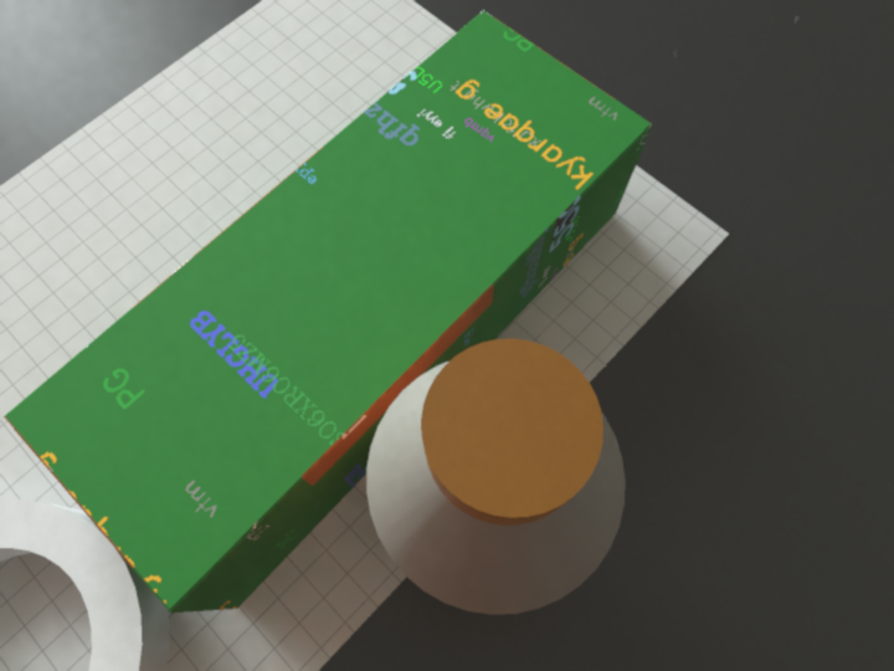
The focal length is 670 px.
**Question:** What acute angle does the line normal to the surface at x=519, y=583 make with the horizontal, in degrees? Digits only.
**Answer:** 28

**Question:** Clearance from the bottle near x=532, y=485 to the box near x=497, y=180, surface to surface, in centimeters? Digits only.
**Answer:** 1.6

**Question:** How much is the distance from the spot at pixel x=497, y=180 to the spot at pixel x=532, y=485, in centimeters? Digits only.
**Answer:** 16.0

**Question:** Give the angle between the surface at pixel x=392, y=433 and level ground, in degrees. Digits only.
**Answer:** 62

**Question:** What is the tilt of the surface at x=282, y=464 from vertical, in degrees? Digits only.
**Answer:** 90

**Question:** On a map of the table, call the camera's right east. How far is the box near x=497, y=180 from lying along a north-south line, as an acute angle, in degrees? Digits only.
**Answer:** 45

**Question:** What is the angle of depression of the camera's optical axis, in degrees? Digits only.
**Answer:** 69

